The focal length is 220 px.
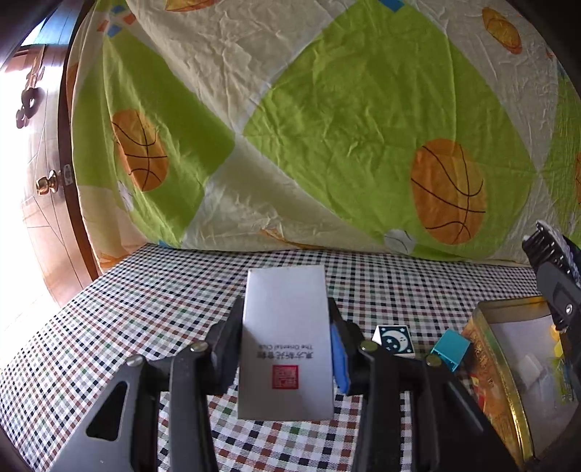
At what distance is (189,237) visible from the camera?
0.360 m

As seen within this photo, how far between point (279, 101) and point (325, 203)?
6.31 inches

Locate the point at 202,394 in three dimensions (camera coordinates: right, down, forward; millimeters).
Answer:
(-26, 47, 57)

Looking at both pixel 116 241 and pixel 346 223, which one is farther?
pixel 116 241

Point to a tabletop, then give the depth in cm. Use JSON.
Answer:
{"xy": [127, 326], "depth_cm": 21.6}

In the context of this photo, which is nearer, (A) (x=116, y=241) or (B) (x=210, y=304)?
(B) (x=210, y=304)

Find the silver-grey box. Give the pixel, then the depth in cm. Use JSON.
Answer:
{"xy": [286, 344], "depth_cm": 9.0}

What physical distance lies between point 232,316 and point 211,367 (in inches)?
1.22

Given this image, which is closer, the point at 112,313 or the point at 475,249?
the point at 112,313

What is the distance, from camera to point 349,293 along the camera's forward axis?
0.917ft

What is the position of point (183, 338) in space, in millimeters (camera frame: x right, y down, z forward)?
(-111, 99, 213)

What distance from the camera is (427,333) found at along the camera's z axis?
20.2 cm

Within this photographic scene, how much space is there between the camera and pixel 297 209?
339 mm

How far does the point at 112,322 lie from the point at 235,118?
330 mm

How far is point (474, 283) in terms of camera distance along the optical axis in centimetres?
26.4

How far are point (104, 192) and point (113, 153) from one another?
0.378 ft

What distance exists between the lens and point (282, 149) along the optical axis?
28.5 cm

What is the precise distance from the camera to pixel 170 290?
0.290 metres

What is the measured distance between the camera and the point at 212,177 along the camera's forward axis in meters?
0.325
